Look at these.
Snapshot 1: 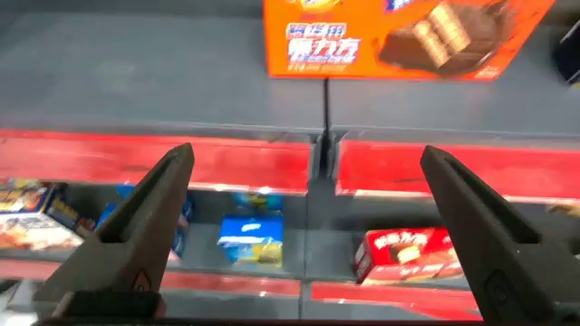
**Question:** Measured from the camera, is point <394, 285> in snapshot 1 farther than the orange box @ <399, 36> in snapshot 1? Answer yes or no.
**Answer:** yes

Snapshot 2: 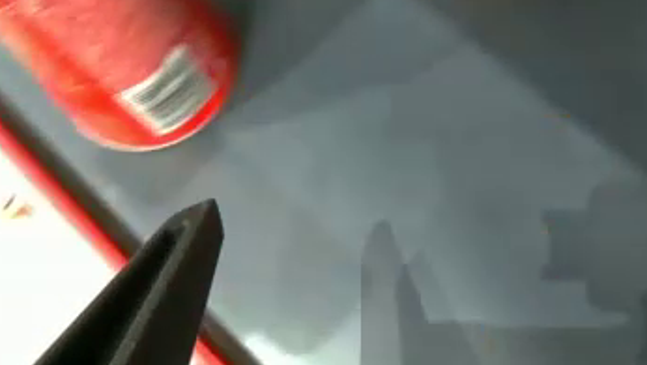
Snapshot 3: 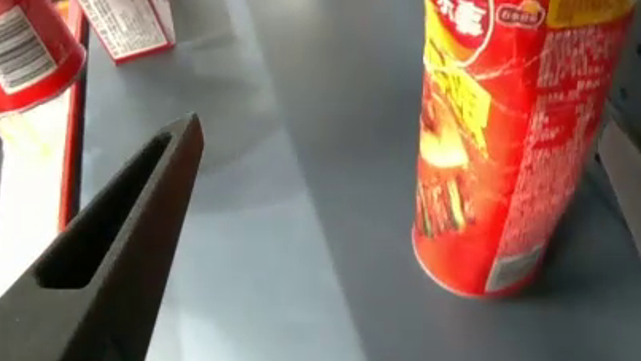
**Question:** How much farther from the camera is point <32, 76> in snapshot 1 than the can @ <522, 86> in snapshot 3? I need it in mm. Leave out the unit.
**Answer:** 100

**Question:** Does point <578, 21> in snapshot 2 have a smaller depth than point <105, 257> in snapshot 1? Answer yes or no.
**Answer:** no

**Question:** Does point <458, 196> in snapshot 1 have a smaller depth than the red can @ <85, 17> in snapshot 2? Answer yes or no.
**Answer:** yes

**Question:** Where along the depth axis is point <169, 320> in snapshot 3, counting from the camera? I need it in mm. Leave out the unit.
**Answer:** 279

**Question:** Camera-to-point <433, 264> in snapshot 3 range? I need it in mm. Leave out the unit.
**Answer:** 257

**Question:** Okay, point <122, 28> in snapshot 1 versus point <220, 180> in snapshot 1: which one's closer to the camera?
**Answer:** point <220, 180> in snapshot 1

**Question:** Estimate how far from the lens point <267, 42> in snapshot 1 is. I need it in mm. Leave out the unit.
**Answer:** 212

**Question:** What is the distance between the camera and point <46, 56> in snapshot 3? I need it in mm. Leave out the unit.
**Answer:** 269

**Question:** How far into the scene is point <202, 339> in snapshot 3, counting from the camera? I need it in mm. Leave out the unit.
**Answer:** 271

